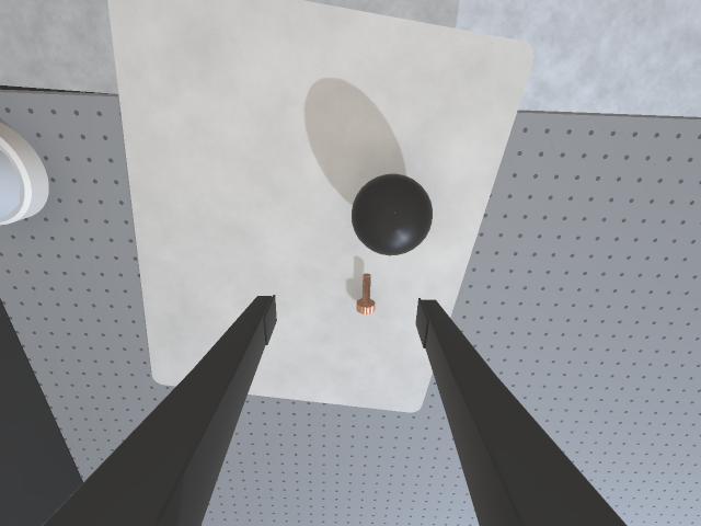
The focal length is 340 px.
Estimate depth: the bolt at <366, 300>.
335mm.

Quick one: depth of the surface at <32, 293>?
348mm.

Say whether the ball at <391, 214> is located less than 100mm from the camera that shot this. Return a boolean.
False

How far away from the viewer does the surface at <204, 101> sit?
273mm.

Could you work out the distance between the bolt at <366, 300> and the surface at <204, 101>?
225mm.

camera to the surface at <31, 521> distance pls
536mm.

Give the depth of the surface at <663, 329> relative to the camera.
366mm.

